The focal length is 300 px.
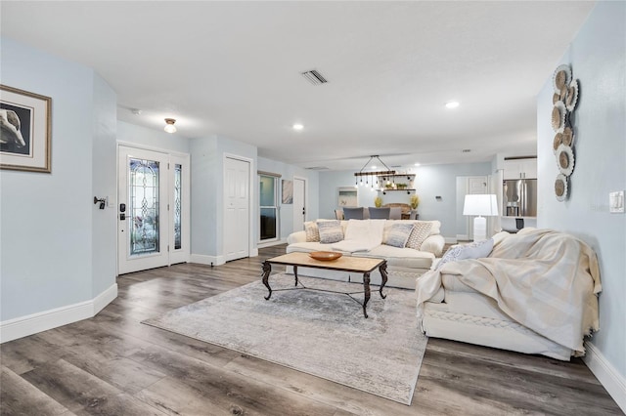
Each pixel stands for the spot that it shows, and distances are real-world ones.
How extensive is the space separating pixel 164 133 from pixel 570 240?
5519 mm

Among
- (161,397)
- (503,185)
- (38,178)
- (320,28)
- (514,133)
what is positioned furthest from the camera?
(503,185)

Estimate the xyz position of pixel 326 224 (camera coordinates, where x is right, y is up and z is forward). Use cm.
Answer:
(23, -28, 519)

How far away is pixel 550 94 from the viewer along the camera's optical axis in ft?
9.67

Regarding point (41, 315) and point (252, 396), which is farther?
point (41, 315)

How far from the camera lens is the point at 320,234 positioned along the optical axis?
5051mm

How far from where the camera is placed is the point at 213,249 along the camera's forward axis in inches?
213

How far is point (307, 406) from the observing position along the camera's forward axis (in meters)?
1.62

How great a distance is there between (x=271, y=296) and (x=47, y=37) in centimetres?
314

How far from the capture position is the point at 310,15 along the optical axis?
2031 mm

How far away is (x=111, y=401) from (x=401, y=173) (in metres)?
9.02

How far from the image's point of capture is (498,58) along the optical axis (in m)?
2.61

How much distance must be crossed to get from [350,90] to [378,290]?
2459 mm

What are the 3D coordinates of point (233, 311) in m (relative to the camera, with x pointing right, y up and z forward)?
(-0.82, -1.07, 3.08)

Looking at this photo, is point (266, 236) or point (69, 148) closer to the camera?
point (69, 148)

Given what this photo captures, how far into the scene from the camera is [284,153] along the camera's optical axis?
23.3 feet

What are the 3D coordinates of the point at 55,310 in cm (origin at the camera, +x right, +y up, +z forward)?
(-230, -91, 267)

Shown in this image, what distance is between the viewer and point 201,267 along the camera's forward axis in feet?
17.3

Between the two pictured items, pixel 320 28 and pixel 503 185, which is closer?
pixel 320 28

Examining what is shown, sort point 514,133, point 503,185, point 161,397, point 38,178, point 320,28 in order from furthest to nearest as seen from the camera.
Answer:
1. point 503,185
2. point 514,133
3. point 38,178
4. point 320,28
5. point 161,397

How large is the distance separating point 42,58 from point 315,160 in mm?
6084

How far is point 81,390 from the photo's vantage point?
5.81 ft

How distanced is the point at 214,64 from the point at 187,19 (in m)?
0.66
